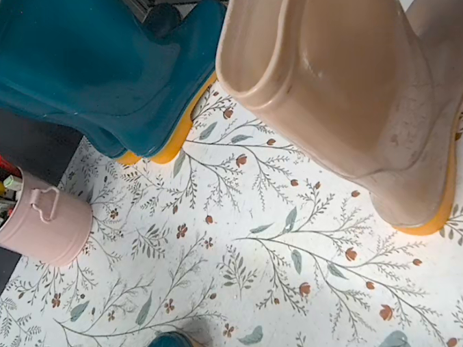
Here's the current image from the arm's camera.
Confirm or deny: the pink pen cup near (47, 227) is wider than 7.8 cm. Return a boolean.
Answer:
true
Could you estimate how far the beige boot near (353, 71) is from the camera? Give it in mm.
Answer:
258 mm
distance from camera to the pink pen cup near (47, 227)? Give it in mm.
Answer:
579 mm
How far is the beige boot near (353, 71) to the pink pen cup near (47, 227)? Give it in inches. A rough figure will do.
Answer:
18 in
